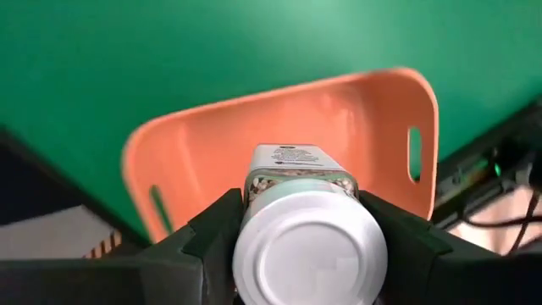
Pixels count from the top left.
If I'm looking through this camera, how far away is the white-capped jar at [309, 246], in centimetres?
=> Approx. 7.4cm
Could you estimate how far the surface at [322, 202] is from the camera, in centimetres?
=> Approx. 7.4cm
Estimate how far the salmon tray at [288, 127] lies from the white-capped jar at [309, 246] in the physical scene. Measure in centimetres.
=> Approx. 18.3cm
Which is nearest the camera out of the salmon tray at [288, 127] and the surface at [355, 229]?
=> The surface at [355, 229]
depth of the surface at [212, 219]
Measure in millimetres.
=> Approx. 77mm
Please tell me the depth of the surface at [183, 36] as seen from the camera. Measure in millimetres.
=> Approx. 215mm
